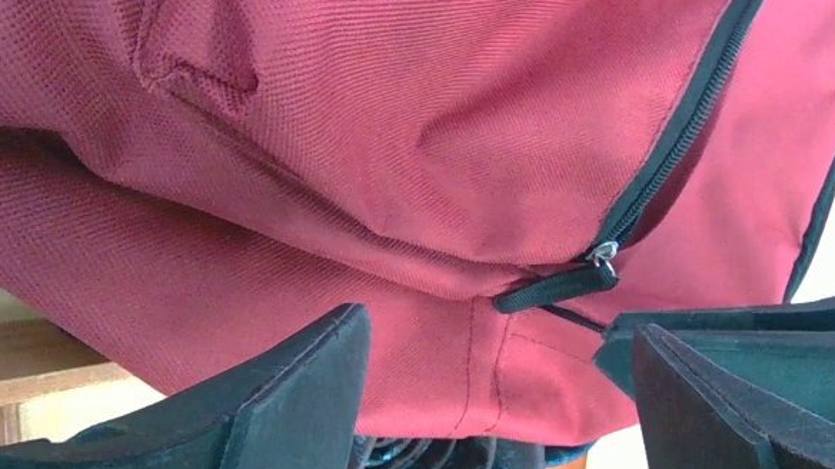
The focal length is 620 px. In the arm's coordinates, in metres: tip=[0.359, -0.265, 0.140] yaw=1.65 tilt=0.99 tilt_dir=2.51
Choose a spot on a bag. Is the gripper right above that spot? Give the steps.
Bag: at (473, 119)
Spot straight below the gripper: (370, 289)
Gap right in the image ≈ 0.017 m
Gap up in the image ≈ 0.051 m
Image right, in the arm's axes = (cos(yaw), sin(yaw)) = (cos(1.65), sin(1.65)) = (-0.079, 0.997)
Image up, in the arm's axes = (-sin(yaw), cos(yaw)) = (-0.997, -0.079)
Move = gap right * image right + gap up * image up = 0.017 * (-0.079, 0.997) + 0.051 * (-0.997, -0.079) = (-0.052, 0.013) m
New position = tip + move = (0.359, -0.265) + (-0.052, 0.013) = (0.307, -0.252) m
Length of the move = sqrt((-0.052)^2 + 0.013^2) = 0.054 m
Lined up (within 0.02 m)? 0.054 >= 0.02, so no
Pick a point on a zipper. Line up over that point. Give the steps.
Zipper: at (592, 278)
Spot straight below the gripper: (370, 289)
Gap right in the image ≈ 0.071 m
Gap up in the image ≈ -0.002 m
Image right, in the arm's axes = (cos(yaw), sin(yaw)) = (cos(1.65), sin(1.65)) = (-0.079, 0.997)
Image up, in the arm's axes = (-sin(yaw), cos(yaw)) = (-0.997, -0.079)
Move = gap right * image right + gap up * image up = 0.071 * (-0.079, 0.997) + (-0.002) * (-0.997, -0.079) = (-0.004, 0.071) m
New position = tip + move = (0.359, -0.265) + (-0.004, 0.071) = (0.355, -0.194) m
Length of the move = sqrt((-0.004)^2 + 0.071^2) = 0.071 m
Lined up to begin with (within 0.02 m)? 0.071 >= 0.02, so no
